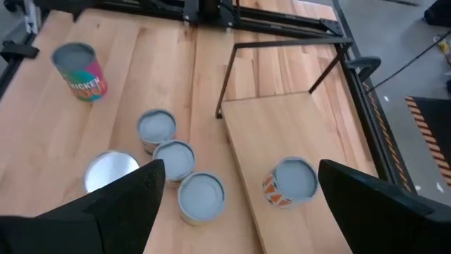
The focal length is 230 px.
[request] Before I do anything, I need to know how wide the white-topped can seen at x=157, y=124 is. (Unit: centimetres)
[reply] 6.4cm
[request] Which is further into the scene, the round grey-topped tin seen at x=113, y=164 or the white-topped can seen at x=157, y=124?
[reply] the white-topped can
